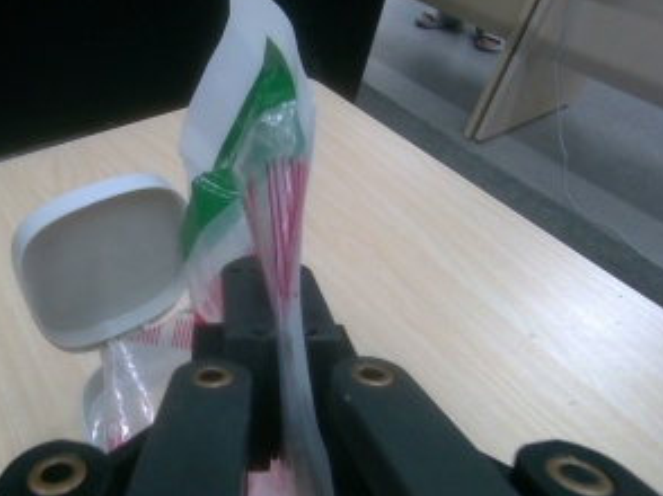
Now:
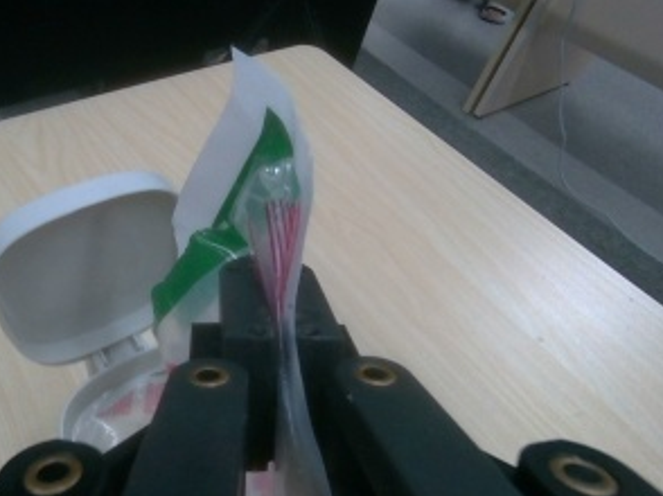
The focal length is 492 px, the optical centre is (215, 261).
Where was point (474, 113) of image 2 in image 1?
[475, 138]
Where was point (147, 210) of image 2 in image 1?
[153, 208]
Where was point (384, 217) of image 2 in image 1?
[379, 228]
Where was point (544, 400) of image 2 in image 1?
[538, 391]
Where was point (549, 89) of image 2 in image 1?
[548, 111]
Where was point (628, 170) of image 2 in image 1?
[633, 186]
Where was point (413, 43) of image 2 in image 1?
[412, 75]
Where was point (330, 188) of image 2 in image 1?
[326, 204]
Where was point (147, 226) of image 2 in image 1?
[152, 221]
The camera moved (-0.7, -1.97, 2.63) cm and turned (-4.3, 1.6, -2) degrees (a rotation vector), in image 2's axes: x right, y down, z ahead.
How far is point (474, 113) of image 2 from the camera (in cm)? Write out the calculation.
Same point in image 1: (475, 138)
Lens distortion: small
Corrected for the turn = (475, 138) rotated by (4.3, -1.6, 2) degrees = (468, 109)
Parallax in x = 468 - 474 = -6 px, too small to triangulate
Depth ~ 158.8 cm
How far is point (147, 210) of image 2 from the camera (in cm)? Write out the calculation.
Same point in image 1: (153, 208)
Lens distortion: small
Corrected for the turn = (153, 208) rotated by (4.3, -1.6, 2) degrees = (141, 168)
Parallax in y = 168 - 210 = -42 px
Pixels from centre = 168 - 261 = -93 px
Depth = (focal length * move down - pixels from centre * move ahead) / parallax = (492 * (-1.97) - (-93) * 2.63) / (-42) = (-969.24 - (-244.59)) / (-42) = -724.65 / (-42) = 17.3 cm
